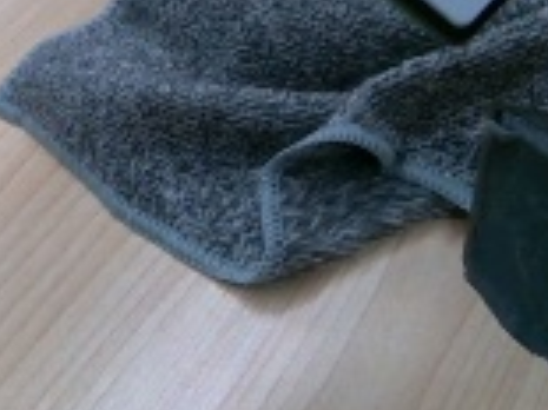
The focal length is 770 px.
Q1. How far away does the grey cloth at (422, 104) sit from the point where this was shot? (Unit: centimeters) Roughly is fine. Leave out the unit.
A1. 21

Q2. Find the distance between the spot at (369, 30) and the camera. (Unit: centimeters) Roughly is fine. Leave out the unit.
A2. 22

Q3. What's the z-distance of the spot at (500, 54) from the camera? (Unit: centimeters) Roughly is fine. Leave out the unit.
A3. 22

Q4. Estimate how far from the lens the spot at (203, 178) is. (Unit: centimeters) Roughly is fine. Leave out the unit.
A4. 21

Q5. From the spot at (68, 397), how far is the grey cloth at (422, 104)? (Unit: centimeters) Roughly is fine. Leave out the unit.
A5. 12

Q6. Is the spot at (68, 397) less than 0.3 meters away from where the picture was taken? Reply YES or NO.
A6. YES

